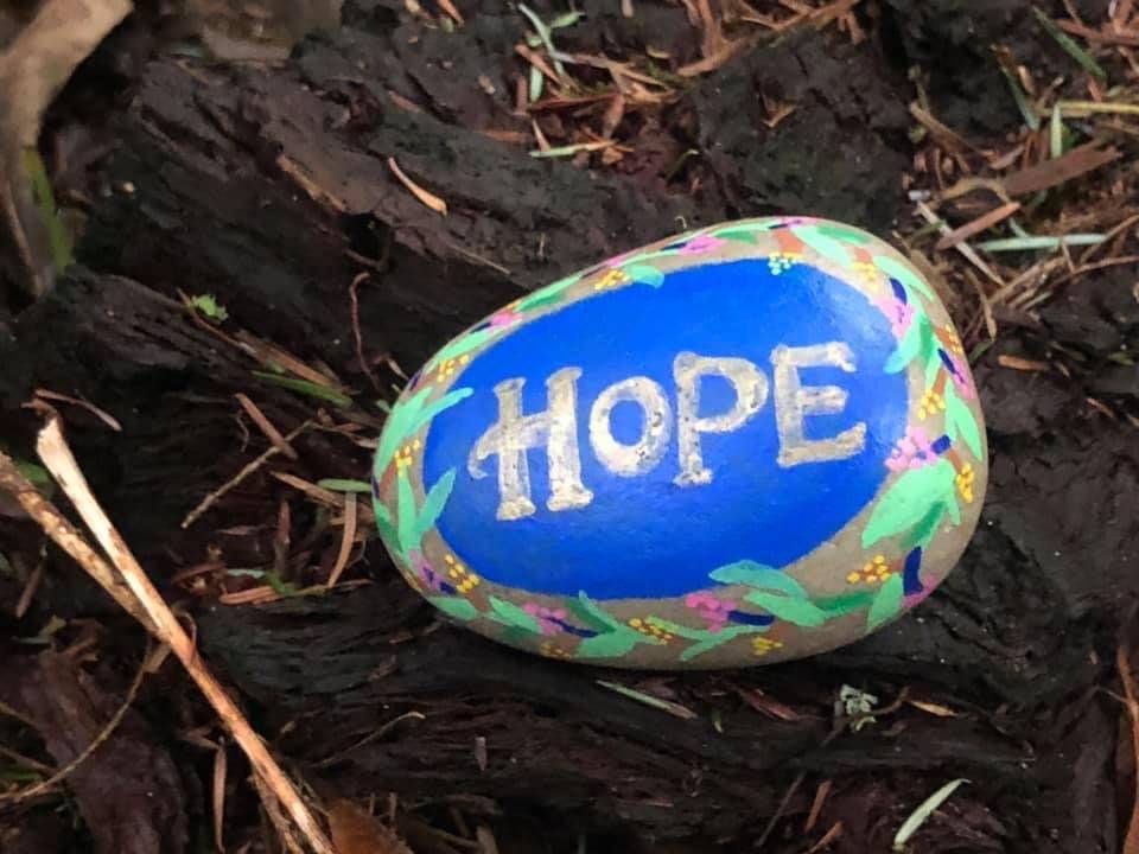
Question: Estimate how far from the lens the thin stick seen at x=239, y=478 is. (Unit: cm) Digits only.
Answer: 29.5

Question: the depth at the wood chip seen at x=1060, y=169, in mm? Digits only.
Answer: 311

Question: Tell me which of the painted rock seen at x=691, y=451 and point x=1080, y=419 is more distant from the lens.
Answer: point x=1080, y=419

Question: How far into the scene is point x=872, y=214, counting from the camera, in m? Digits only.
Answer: 0.306

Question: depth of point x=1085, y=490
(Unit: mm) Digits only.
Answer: 286

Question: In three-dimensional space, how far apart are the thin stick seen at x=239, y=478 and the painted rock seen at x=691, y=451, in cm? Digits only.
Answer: 8.6

